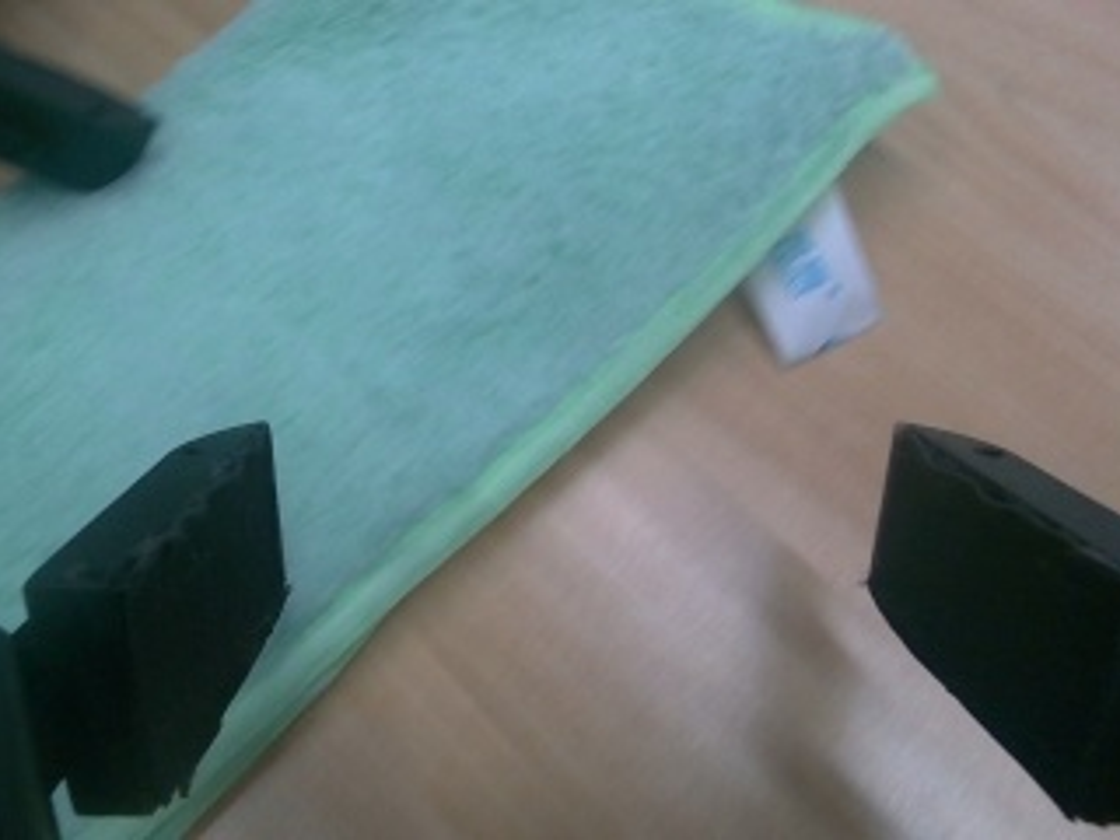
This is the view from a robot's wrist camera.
The real width of the white label is roughly 0.9 in.
In this image, the depth of the white label is roughly 5.7 in.
